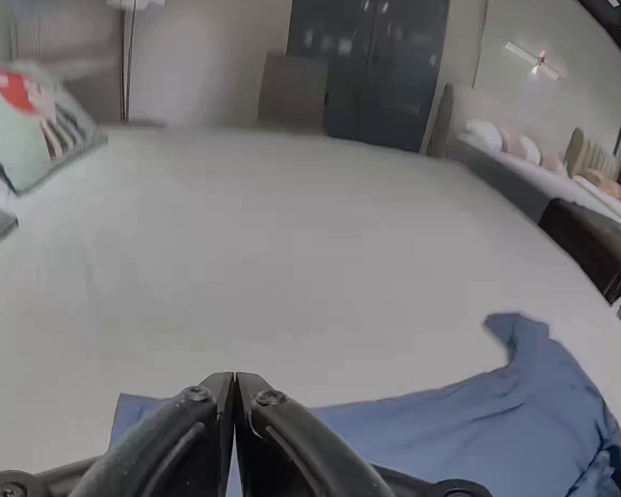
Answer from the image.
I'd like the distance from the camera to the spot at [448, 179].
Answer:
1.06 m
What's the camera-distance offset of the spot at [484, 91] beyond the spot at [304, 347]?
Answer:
2.33 m
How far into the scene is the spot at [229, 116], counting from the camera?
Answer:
2.39 m
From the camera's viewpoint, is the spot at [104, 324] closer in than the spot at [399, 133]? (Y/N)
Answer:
Y
